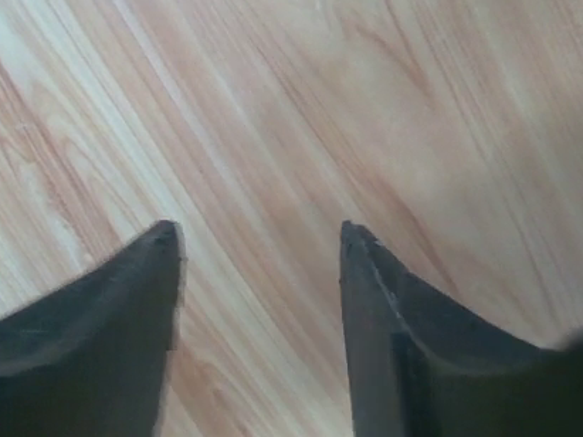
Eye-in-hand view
I'm trying to figure out if the spot at pixel <268, 290> or the spot at pixel <151, 424> is closer to the camera. Which? Tell me briefly.
=> The spot at pixel <151, 424> is closest.
What is the distance between the camera and the spot at pixel <373, 162>? Tell me briefly.
=> Its depth is about 186 millimetres.
Give me the range from the camera to the spot at pixel <361, 241>. Tell me briefly.
=> Approximately 129 millimetres.
Verify: the spot at pixel <92, 217> has smaller depth from the camera than the spot at pixel <399, 73>.
=> no
Find the distance between the spot at pixel <448, 258> and the camera. Tell me briefly.
=> About 193 millimetres from the camera.
Measure how far the spot at pixel <92, 217> and the spot at pixel <448, 258> are from each other. Tell me briefly.
=> 121 millimetres
